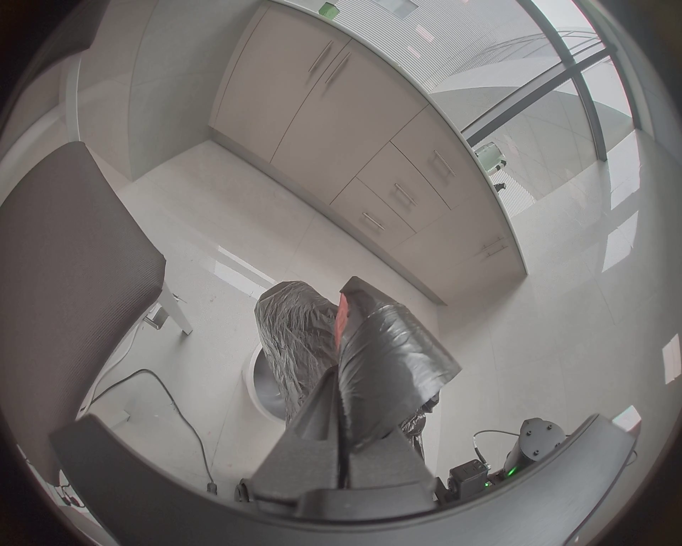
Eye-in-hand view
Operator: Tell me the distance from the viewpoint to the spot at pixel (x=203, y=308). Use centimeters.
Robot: 49.7
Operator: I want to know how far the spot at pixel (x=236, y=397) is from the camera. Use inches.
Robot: 17.4
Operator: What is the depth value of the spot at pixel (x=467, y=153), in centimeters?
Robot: 58.1
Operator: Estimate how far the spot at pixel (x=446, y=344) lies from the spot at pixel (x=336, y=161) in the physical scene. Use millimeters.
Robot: 1451
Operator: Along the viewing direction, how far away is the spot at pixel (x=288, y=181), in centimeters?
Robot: 90.8
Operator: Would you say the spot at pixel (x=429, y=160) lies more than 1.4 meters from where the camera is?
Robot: No
